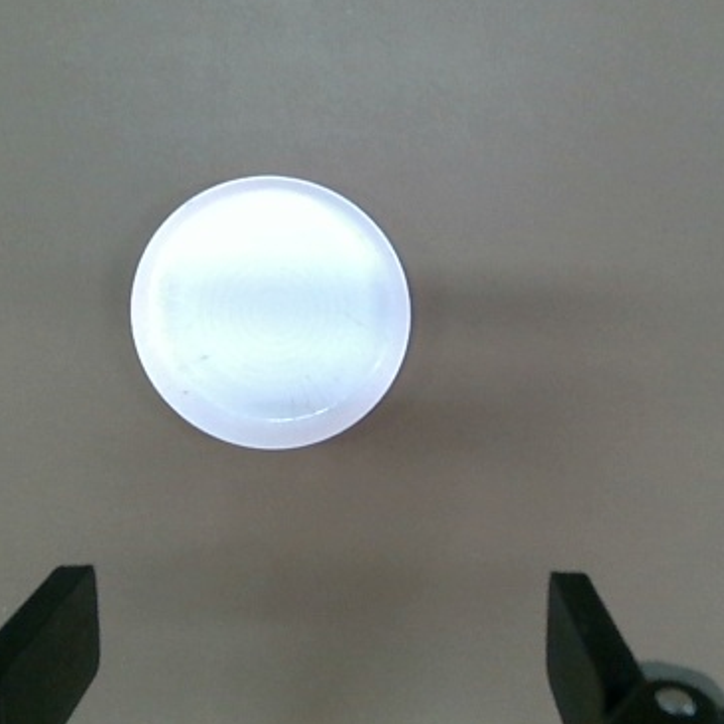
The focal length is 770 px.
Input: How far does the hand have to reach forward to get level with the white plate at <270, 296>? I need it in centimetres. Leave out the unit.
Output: 36.6
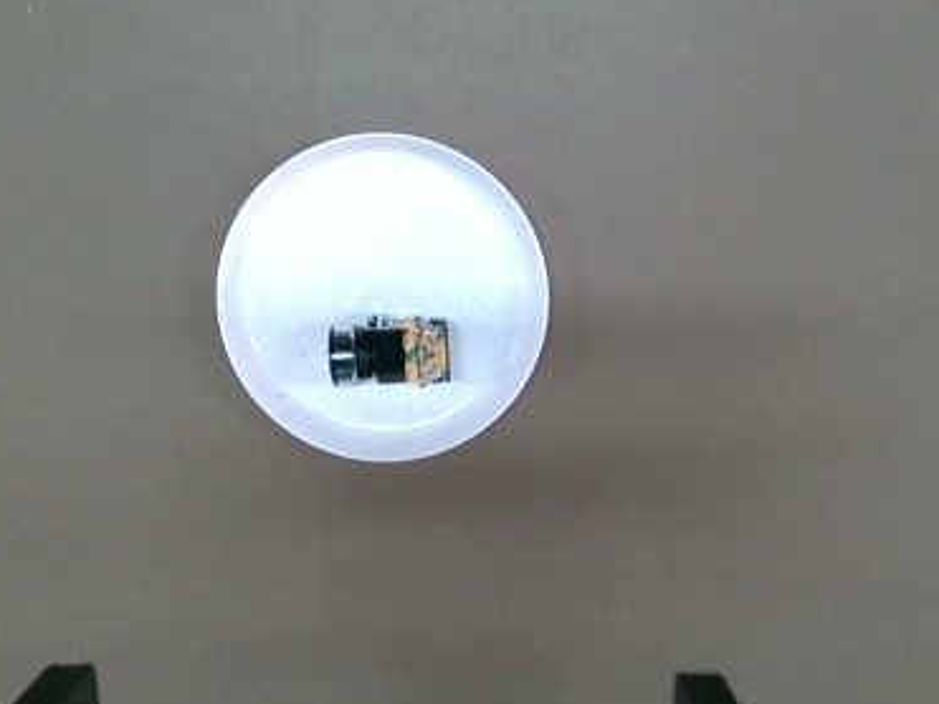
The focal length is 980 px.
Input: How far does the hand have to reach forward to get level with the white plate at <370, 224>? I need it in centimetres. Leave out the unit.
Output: 40.3
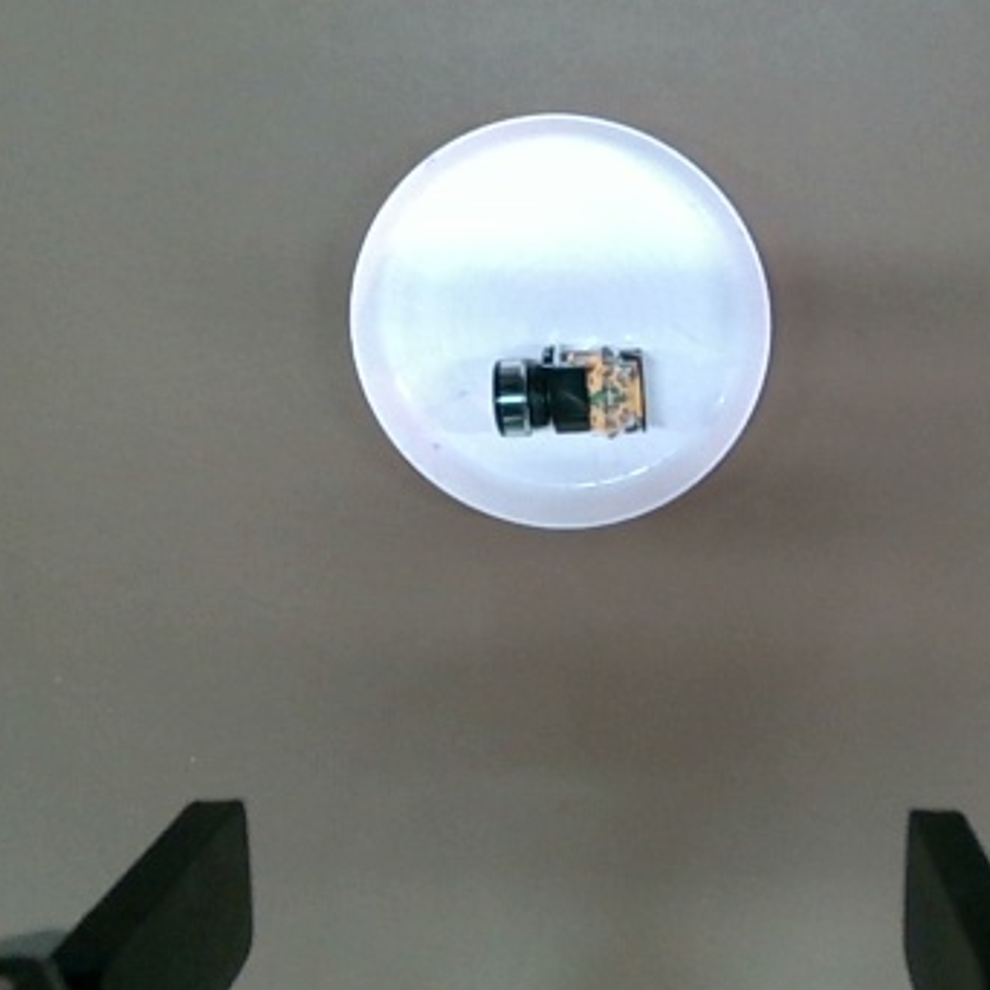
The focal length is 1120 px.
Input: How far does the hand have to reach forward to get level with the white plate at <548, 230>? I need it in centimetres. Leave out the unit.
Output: 34.8
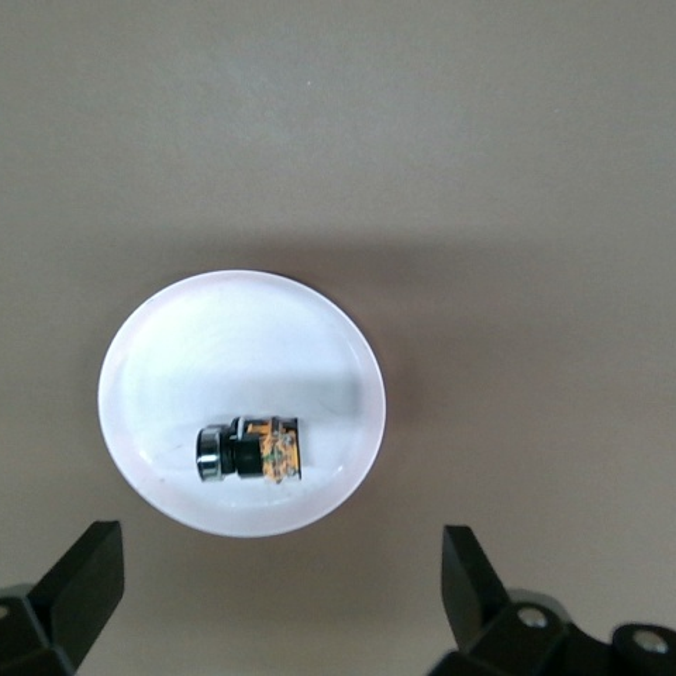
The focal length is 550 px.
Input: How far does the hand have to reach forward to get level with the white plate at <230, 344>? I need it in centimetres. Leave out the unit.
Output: 19.9
